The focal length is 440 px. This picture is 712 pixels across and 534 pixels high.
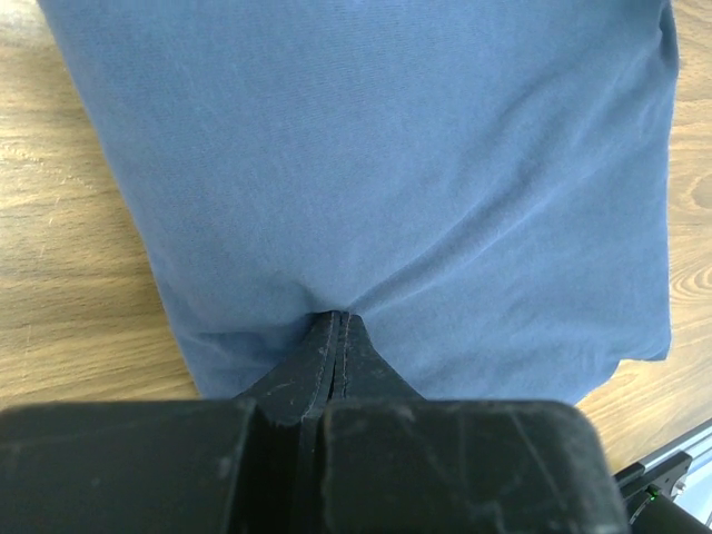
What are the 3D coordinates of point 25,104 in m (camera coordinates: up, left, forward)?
(0.039, 0.078, 0.100)

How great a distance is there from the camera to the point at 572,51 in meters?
0.167

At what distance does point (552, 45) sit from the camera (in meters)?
0.161

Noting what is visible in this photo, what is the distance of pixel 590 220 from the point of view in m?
0.203

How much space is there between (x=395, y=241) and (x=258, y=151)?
54mm

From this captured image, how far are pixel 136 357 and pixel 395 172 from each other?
100 mm

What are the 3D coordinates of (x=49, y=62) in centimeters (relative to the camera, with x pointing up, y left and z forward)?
(4.9, 7.2, 10.0)

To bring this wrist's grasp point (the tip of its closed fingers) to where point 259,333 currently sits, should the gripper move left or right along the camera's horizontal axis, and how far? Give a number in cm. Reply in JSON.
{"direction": "left", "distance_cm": 2.5}

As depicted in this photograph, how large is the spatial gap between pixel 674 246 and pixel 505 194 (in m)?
0.199

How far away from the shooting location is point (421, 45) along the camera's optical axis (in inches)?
5.21

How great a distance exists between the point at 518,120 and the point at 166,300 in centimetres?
13.9

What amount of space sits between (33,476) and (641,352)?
0.301 m

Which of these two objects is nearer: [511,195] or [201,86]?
[201,86]

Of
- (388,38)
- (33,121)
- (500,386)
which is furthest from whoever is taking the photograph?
(500,386)

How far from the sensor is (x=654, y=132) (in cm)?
20.6

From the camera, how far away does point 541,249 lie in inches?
7.54

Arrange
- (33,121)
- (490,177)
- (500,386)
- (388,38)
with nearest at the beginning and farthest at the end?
(33,121), (388,38), (490,177), (500,386)

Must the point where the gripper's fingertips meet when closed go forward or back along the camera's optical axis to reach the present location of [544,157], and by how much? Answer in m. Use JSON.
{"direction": "forward", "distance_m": 0.023}

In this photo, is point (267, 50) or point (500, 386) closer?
point (267, 50)

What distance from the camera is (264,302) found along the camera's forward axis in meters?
0.130

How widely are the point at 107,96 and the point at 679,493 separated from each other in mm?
643

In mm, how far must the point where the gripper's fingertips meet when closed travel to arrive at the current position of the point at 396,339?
26

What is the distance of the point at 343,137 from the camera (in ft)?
0.423

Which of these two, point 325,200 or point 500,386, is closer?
point 325,200

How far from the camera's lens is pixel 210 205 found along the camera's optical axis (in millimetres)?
116

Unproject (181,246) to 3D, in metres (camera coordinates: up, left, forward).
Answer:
(0.007, 0.048, 0.117)

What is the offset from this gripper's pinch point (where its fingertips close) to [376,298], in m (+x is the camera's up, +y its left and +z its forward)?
(0.007, -0.012, 0.002)
